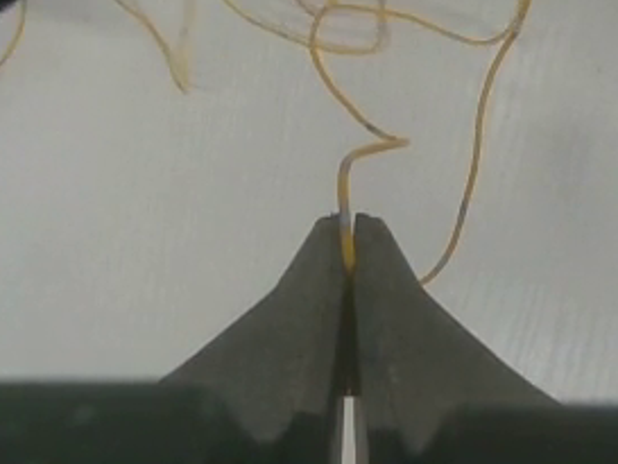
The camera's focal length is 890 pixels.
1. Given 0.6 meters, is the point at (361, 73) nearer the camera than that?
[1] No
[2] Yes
2
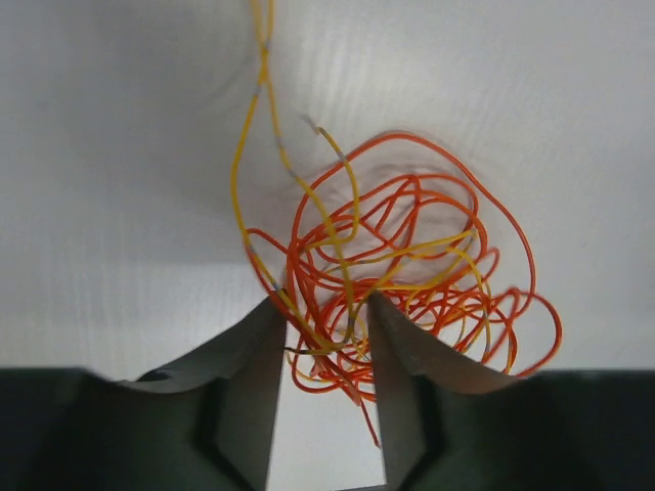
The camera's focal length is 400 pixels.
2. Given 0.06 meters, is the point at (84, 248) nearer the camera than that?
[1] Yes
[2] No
2
